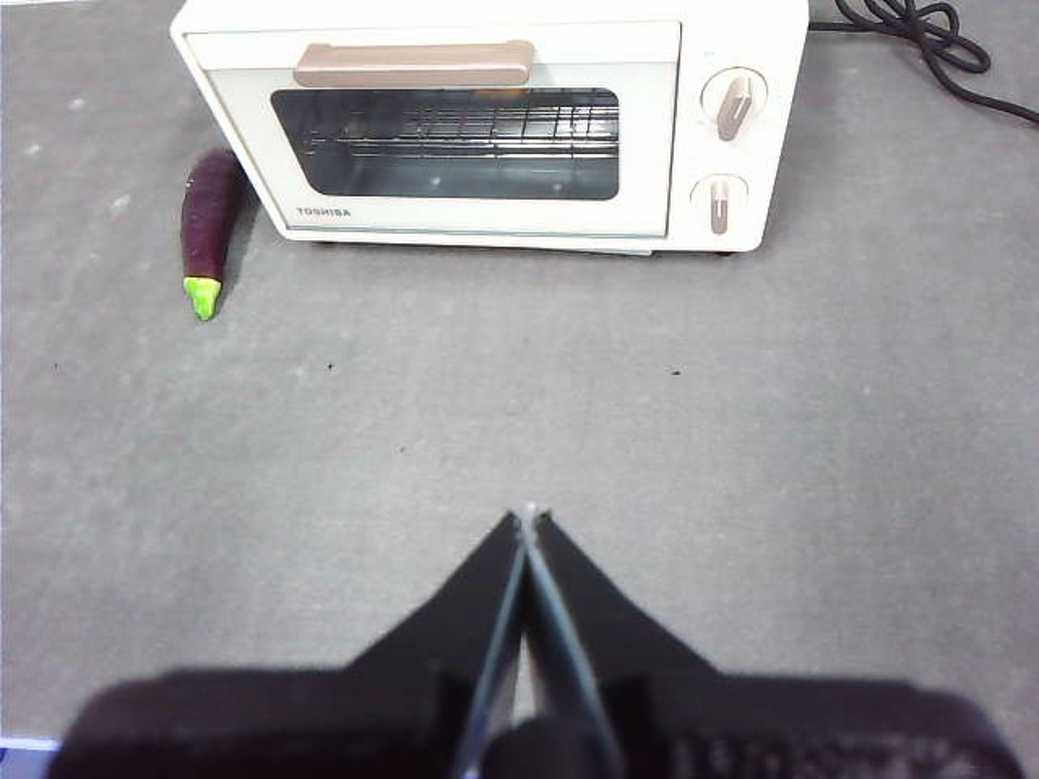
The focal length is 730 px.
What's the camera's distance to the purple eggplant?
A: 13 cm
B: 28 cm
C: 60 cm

C

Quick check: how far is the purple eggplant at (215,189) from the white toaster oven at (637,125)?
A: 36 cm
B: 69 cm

A

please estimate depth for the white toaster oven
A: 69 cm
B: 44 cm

B

